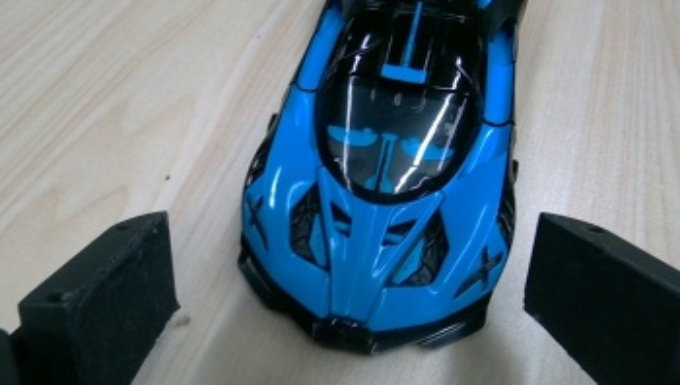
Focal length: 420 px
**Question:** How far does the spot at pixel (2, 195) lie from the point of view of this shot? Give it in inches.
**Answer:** around 5.1 inches

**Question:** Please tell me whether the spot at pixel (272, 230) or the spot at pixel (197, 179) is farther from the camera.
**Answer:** the spot at pixel (197, 179)

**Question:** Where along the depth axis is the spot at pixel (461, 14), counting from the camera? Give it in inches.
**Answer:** around 4.5 inches

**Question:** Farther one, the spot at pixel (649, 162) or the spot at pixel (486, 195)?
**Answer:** the spot at pixel (649, 162)

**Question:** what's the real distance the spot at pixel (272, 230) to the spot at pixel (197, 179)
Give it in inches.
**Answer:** around 1.6 inches

